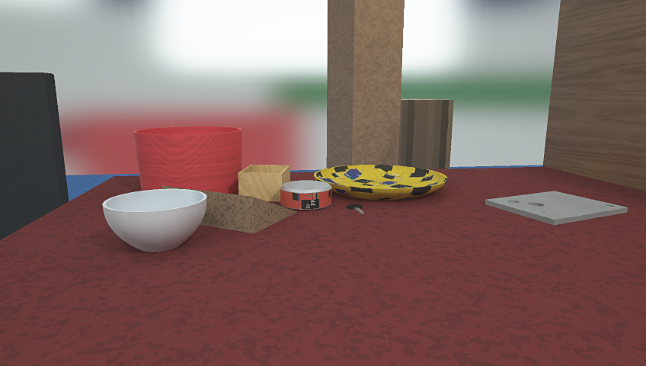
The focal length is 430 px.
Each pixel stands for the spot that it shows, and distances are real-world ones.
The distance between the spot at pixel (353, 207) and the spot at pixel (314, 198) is 69 mm.
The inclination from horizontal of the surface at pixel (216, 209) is 90 degrees.
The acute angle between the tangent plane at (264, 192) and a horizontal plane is 90 degrees.
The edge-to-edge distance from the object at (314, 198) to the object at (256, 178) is 6 mm.
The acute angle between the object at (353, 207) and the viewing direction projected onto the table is 12 degrees.
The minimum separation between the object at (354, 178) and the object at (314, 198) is 17 mm.
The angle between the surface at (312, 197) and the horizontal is 90 degrees.
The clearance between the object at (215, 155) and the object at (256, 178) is 17 mm.
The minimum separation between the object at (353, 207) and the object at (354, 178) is 22 mm.
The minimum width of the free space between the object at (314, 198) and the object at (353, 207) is 26 mm.
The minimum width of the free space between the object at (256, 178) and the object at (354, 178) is 45 mm.
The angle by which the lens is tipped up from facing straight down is 78 degrees.
